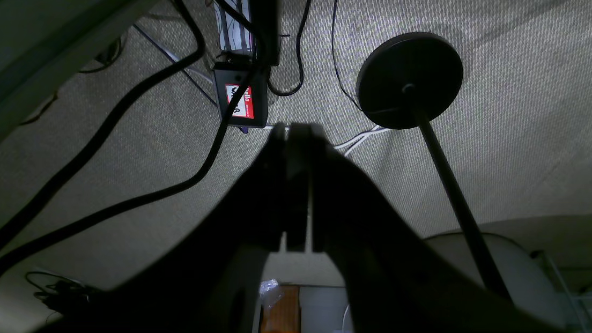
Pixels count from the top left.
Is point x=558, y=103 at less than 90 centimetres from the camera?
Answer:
yep
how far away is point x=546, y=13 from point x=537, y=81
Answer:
14.0 centimetres
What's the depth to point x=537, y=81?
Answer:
58.1 centimetres
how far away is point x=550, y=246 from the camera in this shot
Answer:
102.2 centimetres
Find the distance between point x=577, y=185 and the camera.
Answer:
79.1 centimetres
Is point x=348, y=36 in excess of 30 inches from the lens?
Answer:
nope
